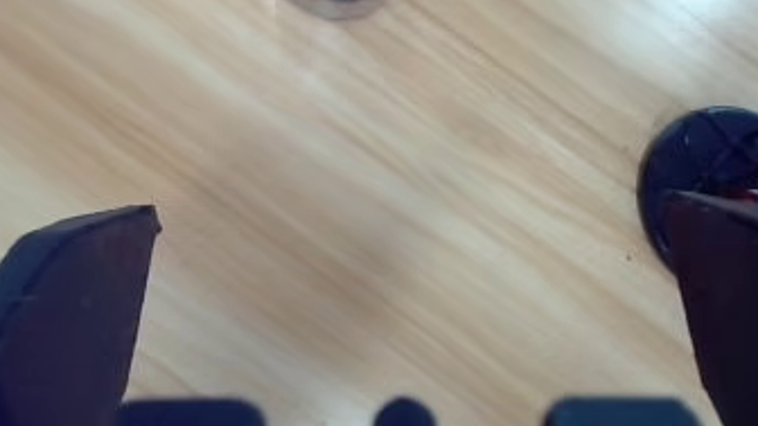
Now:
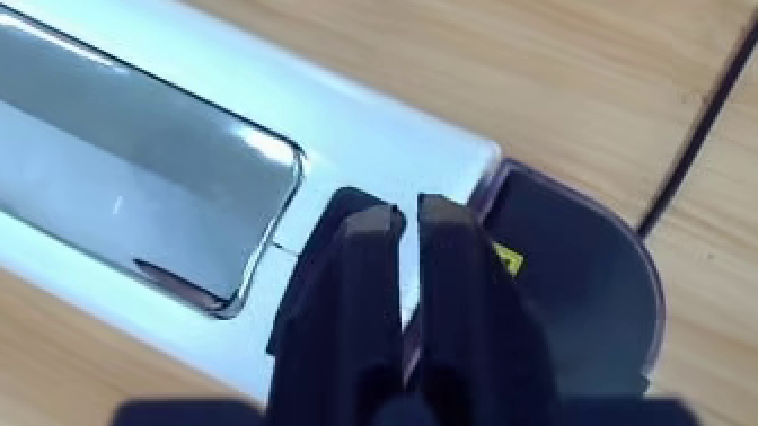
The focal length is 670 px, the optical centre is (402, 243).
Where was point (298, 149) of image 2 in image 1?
out of view
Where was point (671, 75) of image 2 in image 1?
out of view
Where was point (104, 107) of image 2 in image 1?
out of view
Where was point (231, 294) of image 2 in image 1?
out of view
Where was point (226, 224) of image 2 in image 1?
out of view
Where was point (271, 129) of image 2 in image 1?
out of view
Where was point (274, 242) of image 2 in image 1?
out of view
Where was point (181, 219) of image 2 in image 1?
out of view
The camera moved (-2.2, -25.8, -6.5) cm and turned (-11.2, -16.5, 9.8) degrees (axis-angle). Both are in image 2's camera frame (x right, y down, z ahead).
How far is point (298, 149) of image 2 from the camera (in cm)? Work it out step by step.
Same point in image 1: out of view, so can't triangulate
Estimated depth ≈ 17.3 cm
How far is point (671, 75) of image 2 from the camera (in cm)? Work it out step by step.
Same point in image 1: out of view, so can't triangulate
Estimated depth ≈ 37.0 cm
